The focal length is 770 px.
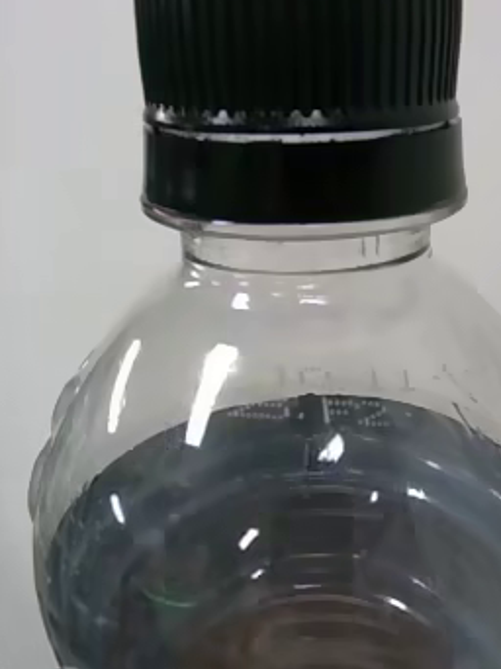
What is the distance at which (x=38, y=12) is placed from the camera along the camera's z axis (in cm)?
49.6

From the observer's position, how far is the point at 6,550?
87.7 centimetres

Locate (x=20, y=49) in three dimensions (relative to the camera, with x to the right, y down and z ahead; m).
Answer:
(-0.146, -0.181, 0.528)

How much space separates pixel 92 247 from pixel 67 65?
0.11 m

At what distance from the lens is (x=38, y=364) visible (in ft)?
2.16

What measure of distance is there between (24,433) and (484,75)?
571 mm

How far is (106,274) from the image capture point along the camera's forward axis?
0.52 m

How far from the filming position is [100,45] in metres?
0.45

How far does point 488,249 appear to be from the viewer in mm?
274

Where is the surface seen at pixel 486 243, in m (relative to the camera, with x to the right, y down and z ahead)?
(0.084, -0.032, 0.274)

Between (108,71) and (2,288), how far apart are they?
275 millimetres

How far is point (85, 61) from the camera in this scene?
0.47 metres

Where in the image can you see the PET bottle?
(316,576)

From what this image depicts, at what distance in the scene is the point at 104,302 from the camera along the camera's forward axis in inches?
21.04
